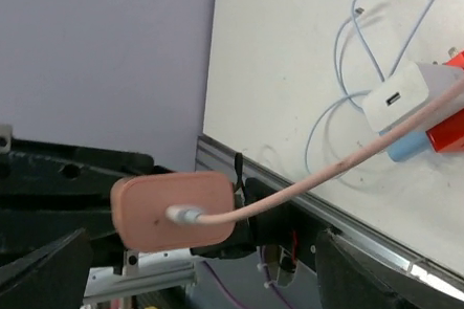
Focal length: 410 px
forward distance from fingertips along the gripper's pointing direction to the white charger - 6.1 in.
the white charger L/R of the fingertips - Right.
